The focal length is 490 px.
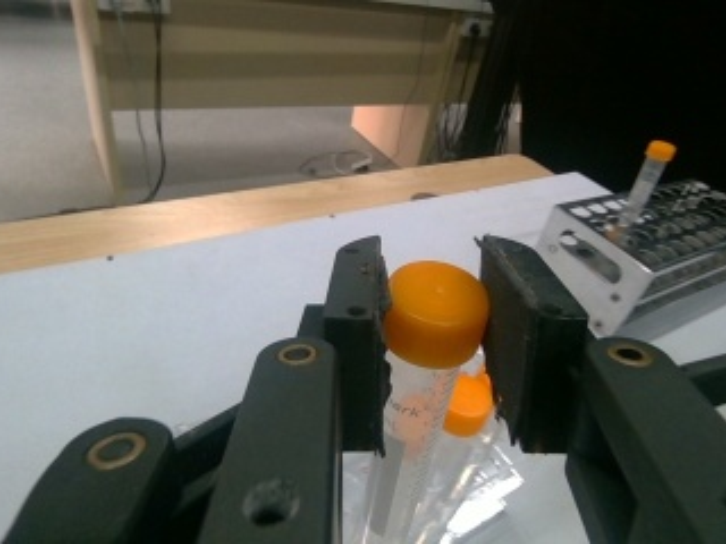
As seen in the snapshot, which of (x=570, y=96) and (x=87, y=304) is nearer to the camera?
(x=87, y=304)

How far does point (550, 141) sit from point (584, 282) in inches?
46.65

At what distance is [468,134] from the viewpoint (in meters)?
1.623

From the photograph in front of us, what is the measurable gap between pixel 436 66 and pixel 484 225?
4.774 ft

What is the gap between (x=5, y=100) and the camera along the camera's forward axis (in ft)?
6.873

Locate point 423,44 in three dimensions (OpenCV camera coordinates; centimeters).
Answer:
(21.1, -79.6, 170.7)

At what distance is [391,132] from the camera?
222.5cm

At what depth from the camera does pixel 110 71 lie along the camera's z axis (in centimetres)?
133.7

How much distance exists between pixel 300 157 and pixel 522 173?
1.557 m

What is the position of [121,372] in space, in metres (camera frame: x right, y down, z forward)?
(-0.148, 0.062, 0.307)

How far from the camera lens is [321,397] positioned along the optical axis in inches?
2.54

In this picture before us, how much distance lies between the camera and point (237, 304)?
369 mm

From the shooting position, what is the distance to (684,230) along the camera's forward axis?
0.424 meters

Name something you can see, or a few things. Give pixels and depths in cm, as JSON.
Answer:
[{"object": "tube", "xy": [439, 309], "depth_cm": 10.0}]

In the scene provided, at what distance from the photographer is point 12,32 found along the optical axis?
2.755 metres

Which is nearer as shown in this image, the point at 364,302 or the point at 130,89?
the point at 364,302

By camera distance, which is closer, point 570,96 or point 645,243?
point 645,243

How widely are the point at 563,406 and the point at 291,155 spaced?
214.8 cm
